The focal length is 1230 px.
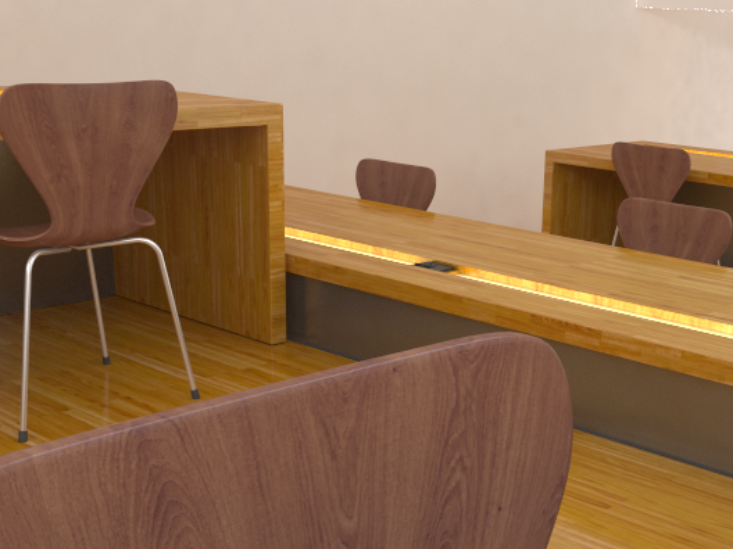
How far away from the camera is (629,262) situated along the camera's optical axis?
3.14m

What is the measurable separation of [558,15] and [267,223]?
4.98 metres

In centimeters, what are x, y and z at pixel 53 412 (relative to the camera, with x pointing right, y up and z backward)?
(-66, -30, -267)

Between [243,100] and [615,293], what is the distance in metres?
1.05

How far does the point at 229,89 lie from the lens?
6.09 meters

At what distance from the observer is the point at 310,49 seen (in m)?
6.38

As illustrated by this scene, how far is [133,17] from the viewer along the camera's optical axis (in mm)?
5682

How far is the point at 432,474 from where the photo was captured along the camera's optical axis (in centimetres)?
64

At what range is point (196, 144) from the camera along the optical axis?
3.30 meters

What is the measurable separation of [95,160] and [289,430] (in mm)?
2024

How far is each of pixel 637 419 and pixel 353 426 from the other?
1.95 meters

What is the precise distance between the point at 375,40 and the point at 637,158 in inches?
81.5

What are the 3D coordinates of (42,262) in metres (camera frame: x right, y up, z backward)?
(-0.90, 0.03, -3.53)

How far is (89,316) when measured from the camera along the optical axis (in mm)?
3469

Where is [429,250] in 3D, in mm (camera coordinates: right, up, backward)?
(168, 63, -3265)

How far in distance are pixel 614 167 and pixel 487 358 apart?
15.3ft

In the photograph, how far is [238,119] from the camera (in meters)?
3.01

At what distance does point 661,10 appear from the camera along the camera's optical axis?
8.39 meters

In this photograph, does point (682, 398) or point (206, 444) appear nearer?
point (206, 444)

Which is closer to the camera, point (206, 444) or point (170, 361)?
point (206, 444)

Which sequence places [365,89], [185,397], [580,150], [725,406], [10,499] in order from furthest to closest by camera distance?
1. [365,89]
2. [580,150]
3. [185,397]
4. [725,406]
5. [10,499]

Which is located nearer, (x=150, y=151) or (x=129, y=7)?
(x=150, y=151)

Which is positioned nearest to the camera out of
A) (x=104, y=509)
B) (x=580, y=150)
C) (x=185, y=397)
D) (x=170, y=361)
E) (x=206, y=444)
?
(x=104, y=509)
